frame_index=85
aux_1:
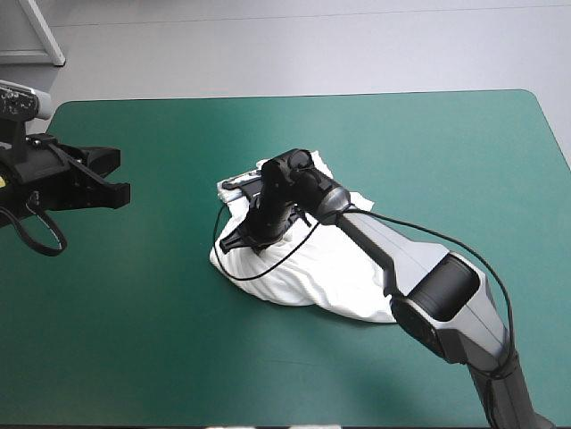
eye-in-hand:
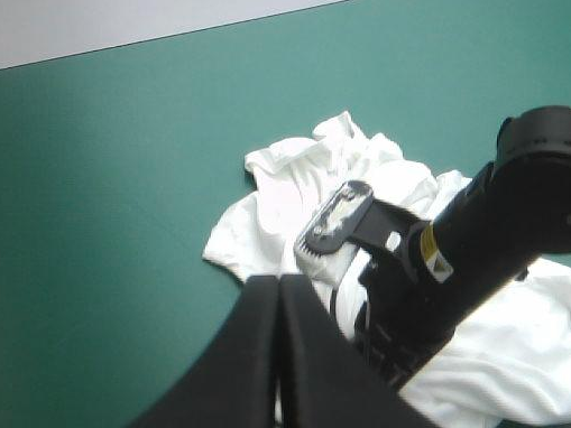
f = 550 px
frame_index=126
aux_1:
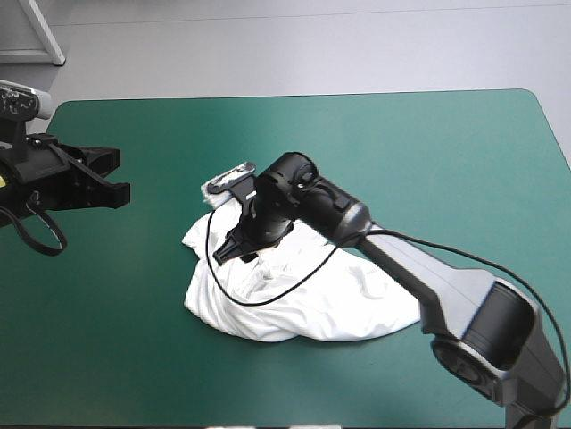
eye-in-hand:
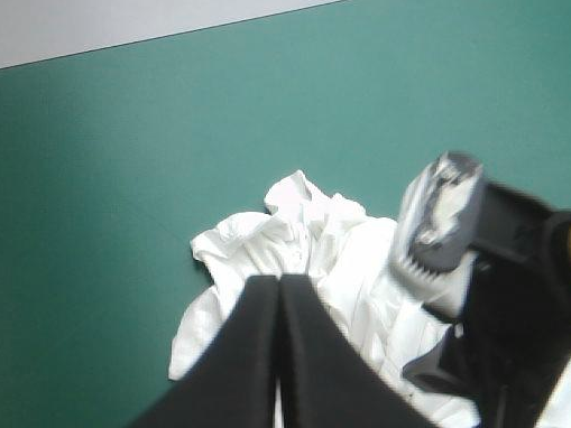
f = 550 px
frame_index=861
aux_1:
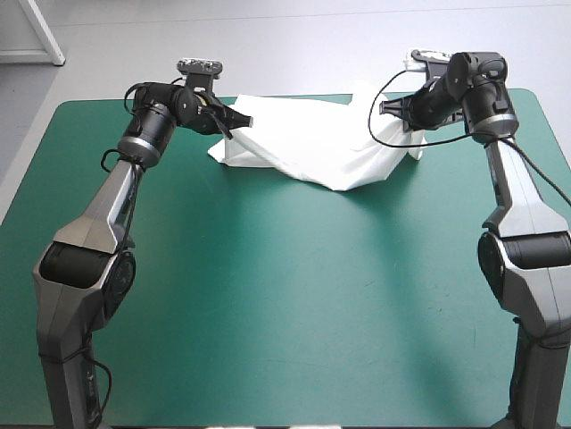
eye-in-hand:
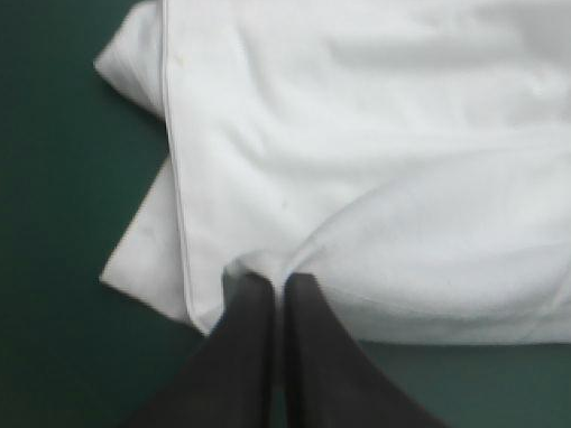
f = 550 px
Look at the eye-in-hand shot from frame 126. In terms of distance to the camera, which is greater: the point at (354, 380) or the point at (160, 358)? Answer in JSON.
{"answer": "point at (160, 358)"}
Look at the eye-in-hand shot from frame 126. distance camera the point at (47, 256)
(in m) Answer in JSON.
{"answer_m": 0.534}
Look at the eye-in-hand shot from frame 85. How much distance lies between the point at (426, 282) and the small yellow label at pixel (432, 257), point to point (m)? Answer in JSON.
{"answer_m": 0.018}
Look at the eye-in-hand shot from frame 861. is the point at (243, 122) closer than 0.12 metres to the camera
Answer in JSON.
{"answer": false}
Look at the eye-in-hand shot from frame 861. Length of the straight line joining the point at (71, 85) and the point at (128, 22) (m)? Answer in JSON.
{"answer_m": 0.046}
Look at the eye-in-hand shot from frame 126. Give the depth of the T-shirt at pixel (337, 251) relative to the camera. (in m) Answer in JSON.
{"answer_m": 0.545}
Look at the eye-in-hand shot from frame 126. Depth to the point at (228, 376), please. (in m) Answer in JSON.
{"answer_m": 0.080}
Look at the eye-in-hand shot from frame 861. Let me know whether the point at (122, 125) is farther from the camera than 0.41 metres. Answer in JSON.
{"answer": false}
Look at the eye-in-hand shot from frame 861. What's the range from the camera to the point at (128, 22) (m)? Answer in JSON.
{"answer_m": 0.286}
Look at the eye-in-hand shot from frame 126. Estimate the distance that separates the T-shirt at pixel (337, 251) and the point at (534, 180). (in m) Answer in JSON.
{"answer_m": 0.246}
